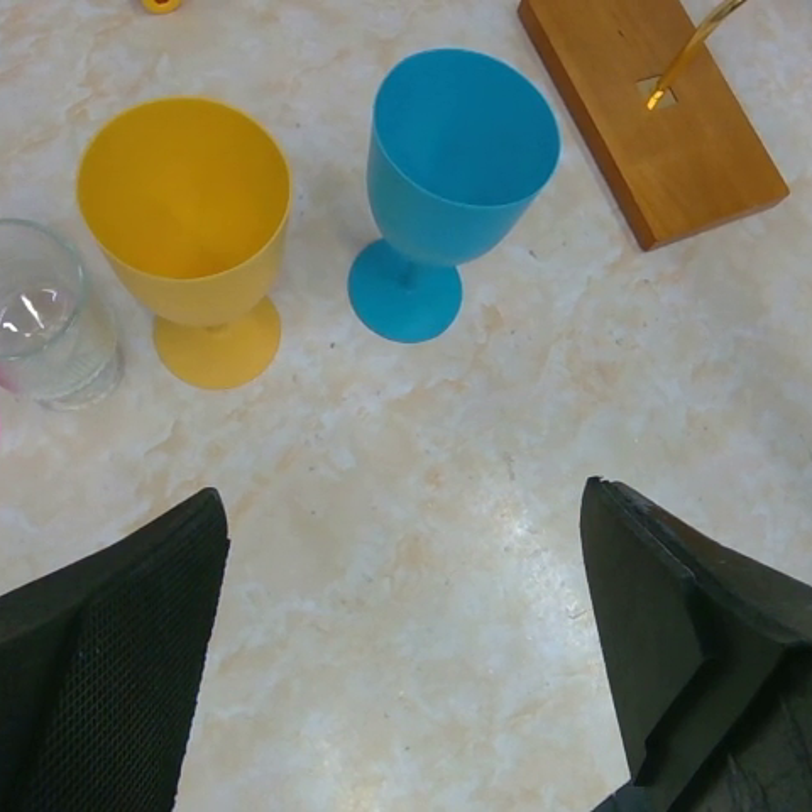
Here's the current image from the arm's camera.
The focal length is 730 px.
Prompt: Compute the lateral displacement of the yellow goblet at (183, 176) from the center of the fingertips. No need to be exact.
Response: 11 centimeters to the left

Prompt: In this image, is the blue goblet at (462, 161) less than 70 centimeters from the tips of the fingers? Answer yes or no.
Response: yes

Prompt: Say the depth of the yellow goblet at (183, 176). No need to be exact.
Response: roughly 33 centimeters

